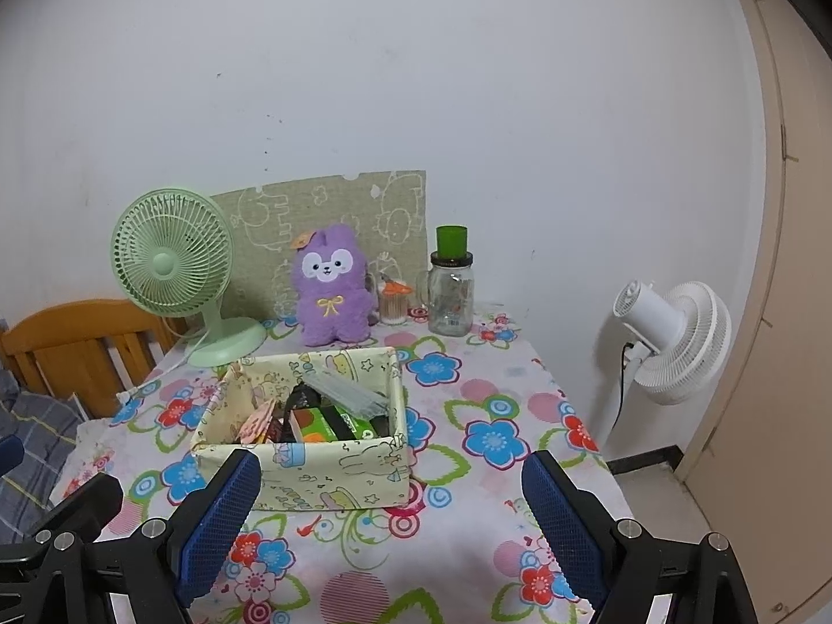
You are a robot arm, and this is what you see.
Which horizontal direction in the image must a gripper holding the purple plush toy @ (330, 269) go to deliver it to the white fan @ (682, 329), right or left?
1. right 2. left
1. right
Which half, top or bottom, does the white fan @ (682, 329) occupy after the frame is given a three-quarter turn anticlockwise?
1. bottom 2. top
1. bottom
